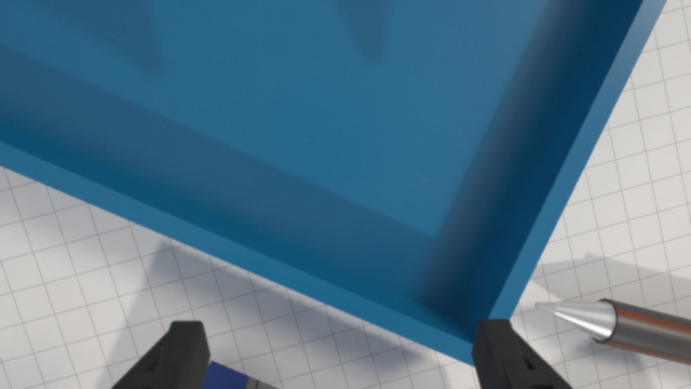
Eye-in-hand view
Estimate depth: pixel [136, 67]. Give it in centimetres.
Depth: 14.3 centimetres.

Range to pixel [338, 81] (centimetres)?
It's about 14.6 centimetres away.

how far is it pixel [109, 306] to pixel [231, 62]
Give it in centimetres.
Straight line: 8.6 centimetres.

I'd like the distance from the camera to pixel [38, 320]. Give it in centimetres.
Roughly 15.2 centimetres from the viewpoint.

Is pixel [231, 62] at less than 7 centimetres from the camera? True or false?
False.

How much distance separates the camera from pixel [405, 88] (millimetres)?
Approximately 148 millimetres.

